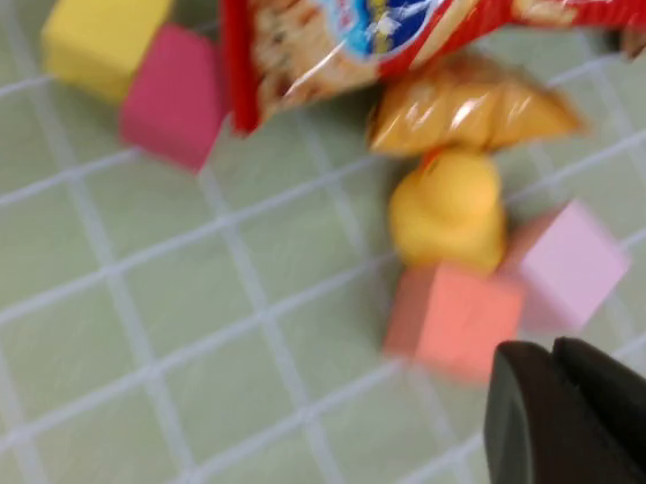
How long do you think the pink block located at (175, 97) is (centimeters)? Roughly 4.9 cm.
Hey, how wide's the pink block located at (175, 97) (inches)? Roughly 1.4 in.
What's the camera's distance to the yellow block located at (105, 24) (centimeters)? Roughly 25.7 cm.
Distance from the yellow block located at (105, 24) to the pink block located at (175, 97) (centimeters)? Roughly 3.7 cm.
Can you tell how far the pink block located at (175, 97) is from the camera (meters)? Roughly 0.256 m.
